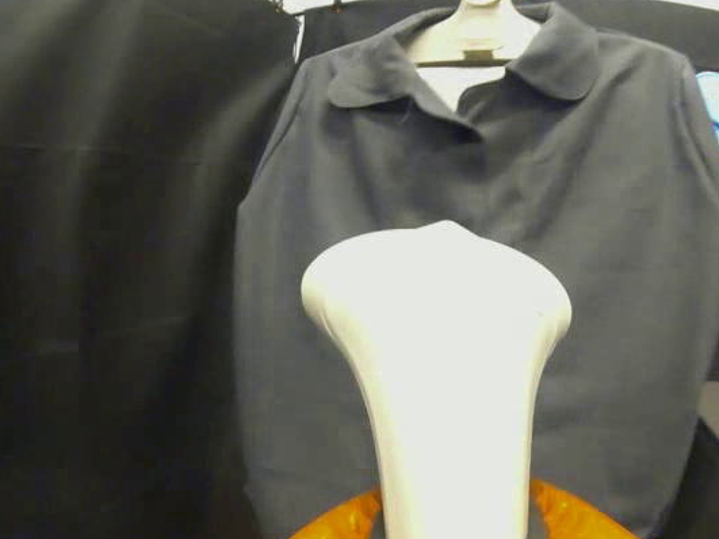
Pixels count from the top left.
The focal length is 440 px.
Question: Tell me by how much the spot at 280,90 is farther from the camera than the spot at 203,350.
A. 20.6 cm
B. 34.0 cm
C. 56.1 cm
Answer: B

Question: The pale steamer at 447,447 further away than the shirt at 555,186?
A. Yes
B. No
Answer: B

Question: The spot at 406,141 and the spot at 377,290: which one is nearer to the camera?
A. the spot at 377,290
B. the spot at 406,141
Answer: A

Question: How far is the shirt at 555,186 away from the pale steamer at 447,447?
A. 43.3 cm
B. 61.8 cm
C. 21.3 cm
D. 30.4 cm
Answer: D

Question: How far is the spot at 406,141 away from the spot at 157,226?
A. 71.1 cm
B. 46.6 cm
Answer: A

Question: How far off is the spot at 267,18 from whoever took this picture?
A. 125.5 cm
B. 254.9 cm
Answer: A

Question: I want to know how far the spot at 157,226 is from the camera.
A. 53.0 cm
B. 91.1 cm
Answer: B

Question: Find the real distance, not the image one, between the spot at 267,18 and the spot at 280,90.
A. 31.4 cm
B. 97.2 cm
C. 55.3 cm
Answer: A

